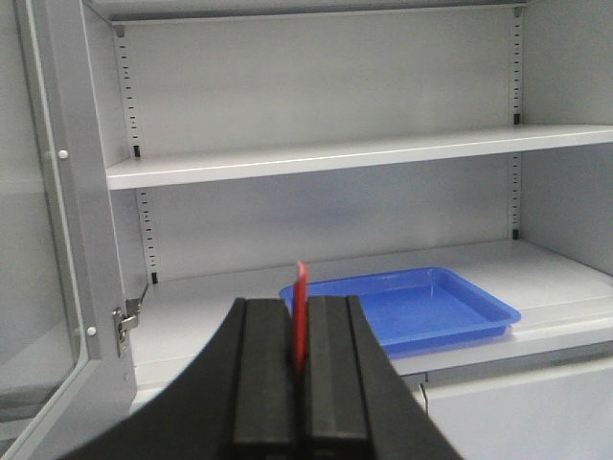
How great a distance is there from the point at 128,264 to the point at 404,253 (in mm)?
597

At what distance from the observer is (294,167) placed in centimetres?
66.7

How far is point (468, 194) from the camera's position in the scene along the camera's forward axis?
3.617ft

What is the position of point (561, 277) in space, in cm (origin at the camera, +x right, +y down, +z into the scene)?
(49.8, 12.5, 88.7)

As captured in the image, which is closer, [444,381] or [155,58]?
[444,381]

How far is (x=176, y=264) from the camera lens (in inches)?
40.36

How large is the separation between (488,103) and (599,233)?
36.3 cm

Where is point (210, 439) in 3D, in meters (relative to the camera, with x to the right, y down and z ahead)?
(-0.012, 0.032, 0.066)

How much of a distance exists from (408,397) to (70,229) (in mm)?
487

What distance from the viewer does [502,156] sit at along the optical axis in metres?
1.091

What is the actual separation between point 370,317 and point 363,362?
702mm

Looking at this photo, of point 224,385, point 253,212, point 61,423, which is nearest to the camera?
point 224,385

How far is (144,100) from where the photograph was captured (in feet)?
3.130

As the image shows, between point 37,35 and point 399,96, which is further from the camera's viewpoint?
point 399,96

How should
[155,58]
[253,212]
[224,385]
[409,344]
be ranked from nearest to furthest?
[224,385] < [409,344] < [155,58] < [253,212]

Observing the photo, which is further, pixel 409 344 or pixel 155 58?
pixel 155 58

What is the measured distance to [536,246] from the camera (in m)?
1.070

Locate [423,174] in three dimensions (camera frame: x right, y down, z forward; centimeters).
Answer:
(29.4, -8.1, 107.7)

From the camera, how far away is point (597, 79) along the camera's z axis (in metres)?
0.856

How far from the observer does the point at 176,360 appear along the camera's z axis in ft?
2.265

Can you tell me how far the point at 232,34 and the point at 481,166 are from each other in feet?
2.056

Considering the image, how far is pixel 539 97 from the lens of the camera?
3.338 ft

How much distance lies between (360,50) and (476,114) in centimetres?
30.7
